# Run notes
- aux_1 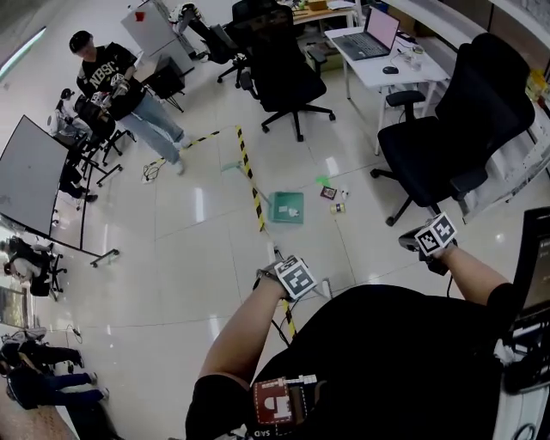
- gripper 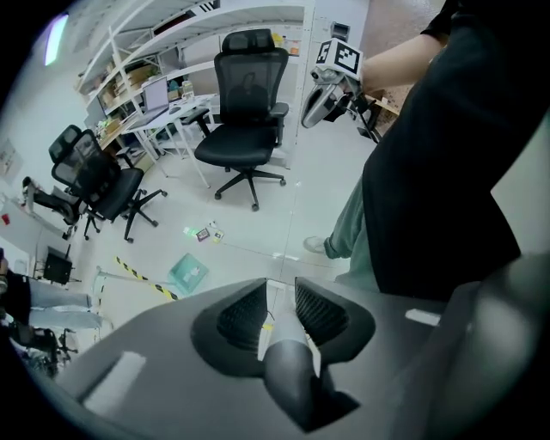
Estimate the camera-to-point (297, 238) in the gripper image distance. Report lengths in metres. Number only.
1.023

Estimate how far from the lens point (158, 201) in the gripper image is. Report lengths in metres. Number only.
1.126

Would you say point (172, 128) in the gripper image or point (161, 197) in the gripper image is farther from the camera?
point (172, 128) in the gripper image

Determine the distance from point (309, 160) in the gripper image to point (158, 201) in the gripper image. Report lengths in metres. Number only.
1.811

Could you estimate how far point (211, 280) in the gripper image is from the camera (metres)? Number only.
0.837

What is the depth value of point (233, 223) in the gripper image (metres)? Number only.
1.055

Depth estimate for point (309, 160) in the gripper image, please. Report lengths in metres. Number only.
1.480

